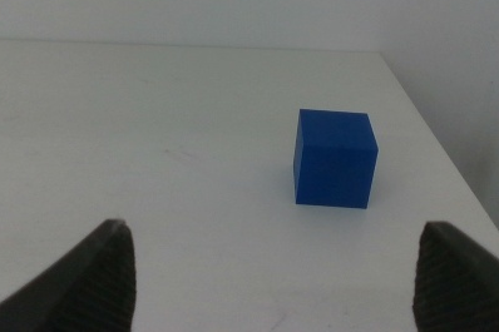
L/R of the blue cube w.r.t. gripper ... Right
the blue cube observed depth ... 36.9cm
